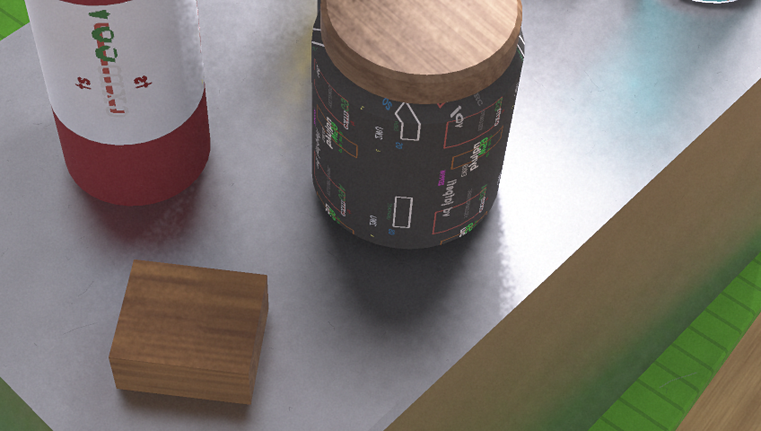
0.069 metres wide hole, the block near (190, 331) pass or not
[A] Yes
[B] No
[A]
